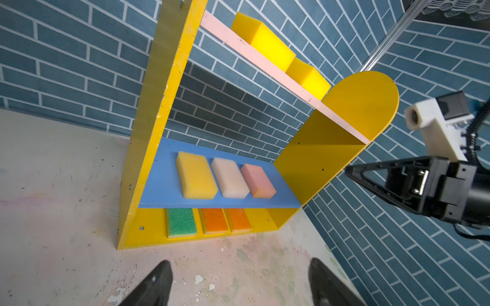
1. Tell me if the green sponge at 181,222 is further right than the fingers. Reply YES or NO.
NO.
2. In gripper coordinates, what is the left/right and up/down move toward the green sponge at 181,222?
It's 139 millimeters to the left and 223 millimeters down in the gripper's frame.
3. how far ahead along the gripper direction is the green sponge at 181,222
Around 270 millimeters to go.
